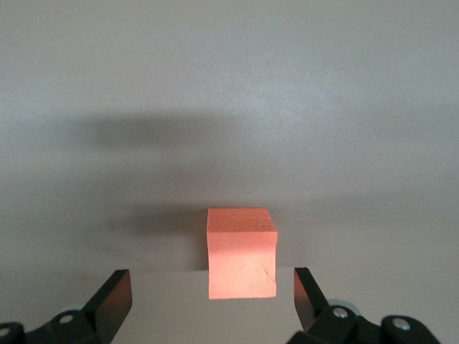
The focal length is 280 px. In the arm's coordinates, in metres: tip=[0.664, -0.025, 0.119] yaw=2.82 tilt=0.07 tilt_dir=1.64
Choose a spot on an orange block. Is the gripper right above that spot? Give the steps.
Orange block: pixel (241, 233)
Spot straight below the gripper: (215, 227)
Offset right in the image ~ 0.022 m
Offset up in the image ~ -0.003 m
Image right, in the arm's axes = (cos(yaw), sin(yaw)) = (cos(2.82), sin(2.82)) = (-0.949, 0.316)
Image up, in the arm's axes = (-sin(yaw), cos(yaw)) = (-0.316, -0.949)
Move = offset right * image right + offset up * image up = 0.022 * (-0.949, 0.316) + (-0.003) * (-0.316, -0.949) = (-0.020, 0.010) m
Goal = tip + move = (0.664, -0.025) + (-0.020, 0.010) = (0.644, -0.015) m
Distance to move = sqrt((-0.020)**2 + 0.010**2) = 0.022 m
Lined up (within 0.02 m)? 0.022 >= 0.02, so no
